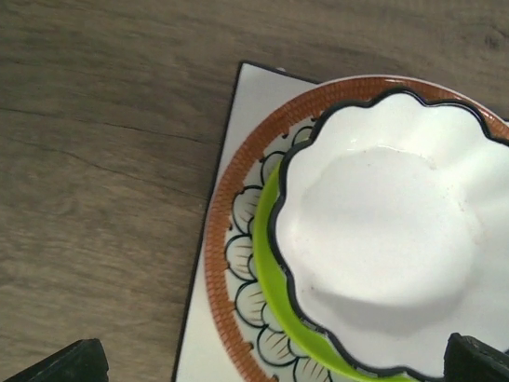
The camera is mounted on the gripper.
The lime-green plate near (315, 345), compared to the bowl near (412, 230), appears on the left side in the image.
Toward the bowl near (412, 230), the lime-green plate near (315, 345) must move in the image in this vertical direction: up.
